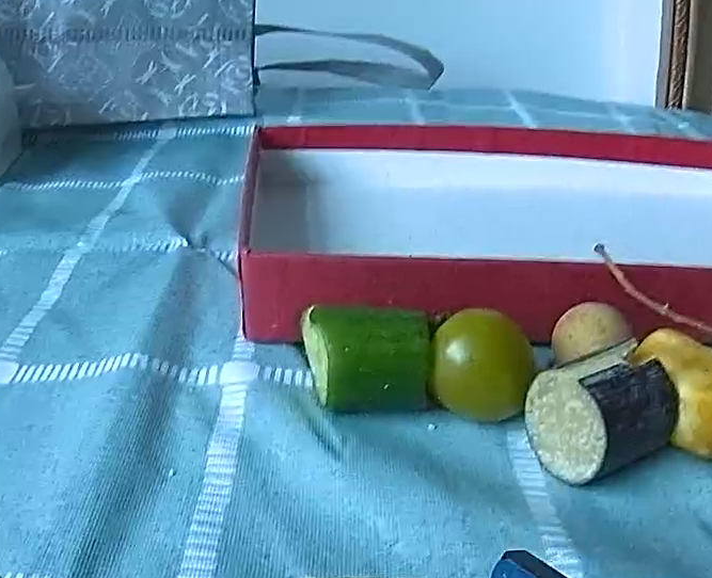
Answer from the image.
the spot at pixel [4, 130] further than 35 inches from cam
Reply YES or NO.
NO

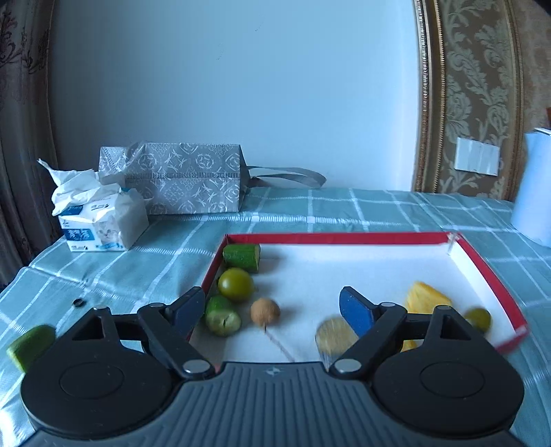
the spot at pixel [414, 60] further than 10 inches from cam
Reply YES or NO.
YES

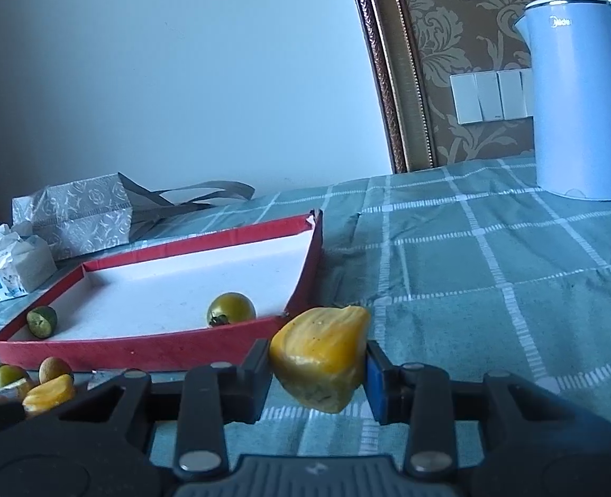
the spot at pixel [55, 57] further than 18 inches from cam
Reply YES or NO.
YES

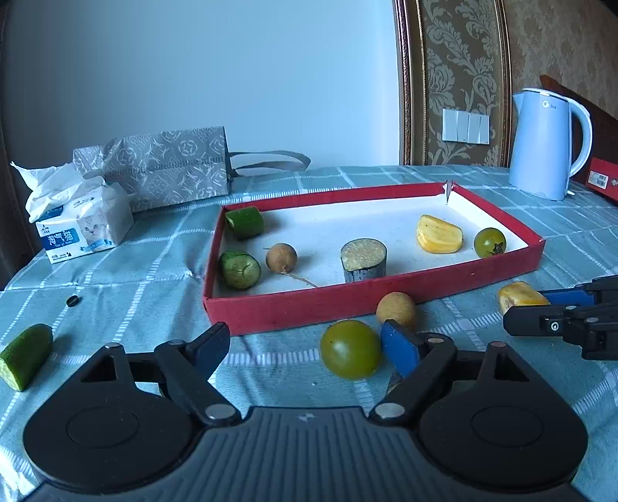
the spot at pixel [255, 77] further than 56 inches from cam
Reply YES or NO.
NO

